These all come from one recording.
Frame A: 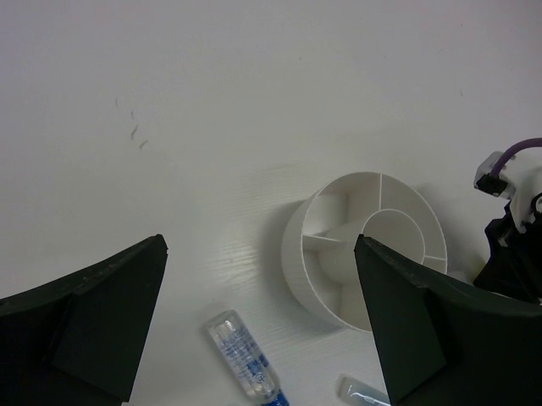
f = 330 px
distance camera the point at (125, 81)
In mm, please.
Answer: 375 millimetres.
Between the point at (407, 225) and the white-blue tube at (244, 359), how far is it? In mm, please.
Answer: 199 millimetres.
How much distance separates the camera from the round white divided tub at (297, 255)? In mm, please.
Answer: 291 millimetres.
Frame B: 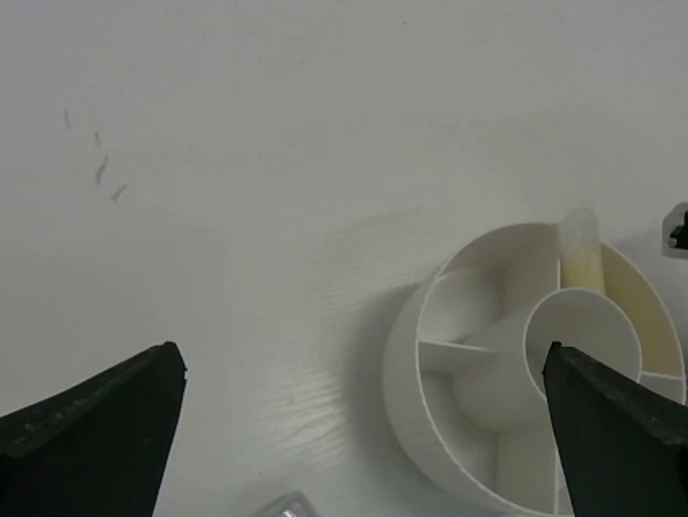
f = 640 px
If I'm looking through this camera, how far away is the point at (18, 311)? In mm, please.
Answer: 356 millimetres.
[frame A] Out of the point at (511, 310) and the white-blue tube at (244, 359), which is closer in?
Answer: The point at (511, 310).
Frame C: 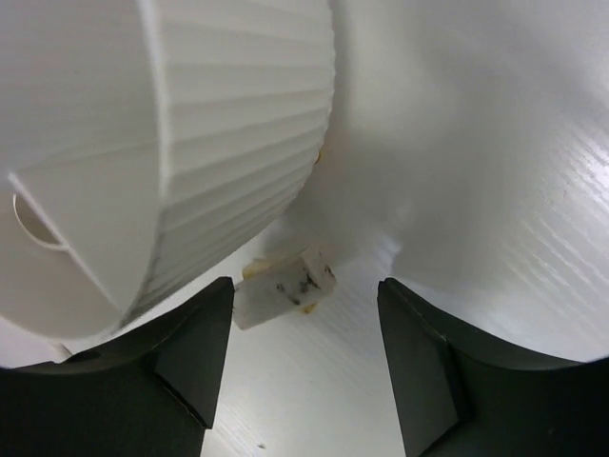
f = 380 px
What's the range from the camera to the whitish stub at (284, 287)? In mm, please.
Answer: 156 millimetres.
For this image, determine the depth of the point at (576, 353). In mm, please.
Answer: 137 millimetres.
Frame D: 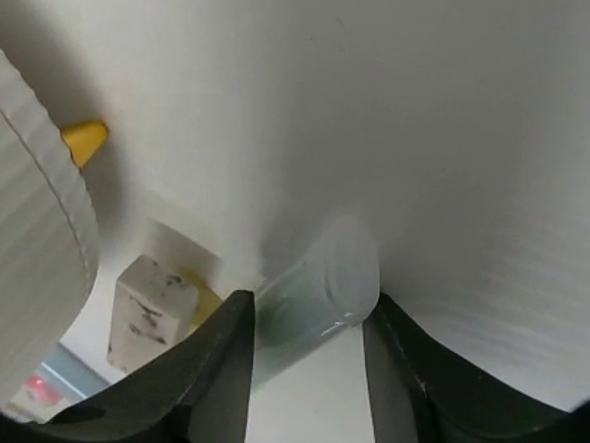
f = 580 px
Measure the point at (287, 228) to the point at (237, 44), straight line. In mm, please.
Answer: 49 millimetres.
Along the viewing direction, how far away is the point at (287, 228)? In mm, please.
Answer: 144 millimetres.
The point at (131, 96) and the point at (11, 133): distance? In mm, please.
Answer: 28 millimetres.
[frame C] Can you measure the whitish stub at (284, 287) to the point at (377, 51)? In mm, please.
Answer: 96 millimetres.
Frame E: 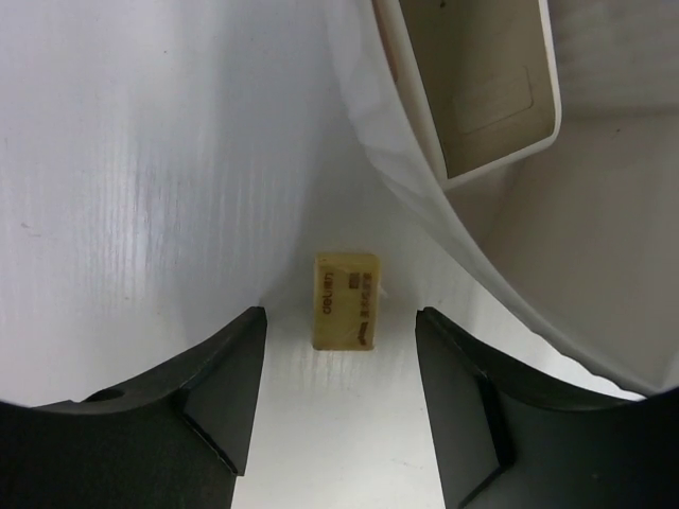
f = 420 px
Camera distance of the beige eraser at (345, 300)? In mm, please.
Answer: 137 millimetres.
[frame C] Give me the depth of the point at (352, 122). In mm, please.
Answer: 143 millimetres.
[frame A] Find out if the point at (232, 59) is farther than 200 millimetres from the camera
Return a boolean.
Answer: True
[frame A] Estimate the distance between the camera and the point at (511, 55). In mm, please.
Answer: 551 millimetres.
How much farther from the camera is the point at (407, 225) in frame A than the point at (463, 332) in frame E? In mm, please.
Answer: 174 millimetres.
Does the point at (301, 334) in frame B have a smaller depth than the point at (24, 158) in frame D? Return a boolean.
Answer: False
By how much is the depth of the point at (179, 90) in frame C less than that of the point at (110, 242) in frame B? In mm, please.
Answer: 316 millimetres.
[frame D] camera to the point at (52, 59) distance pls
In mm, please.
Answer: 142 millimetres.
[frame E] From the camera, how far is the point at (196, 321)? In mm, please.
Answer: 151 millimetres.
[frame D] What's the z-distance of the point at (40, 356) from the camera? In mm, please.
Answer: 156 millimetres.
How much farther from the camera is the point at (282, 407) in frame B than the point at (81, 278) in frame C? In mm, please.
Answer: 229 millimetres.
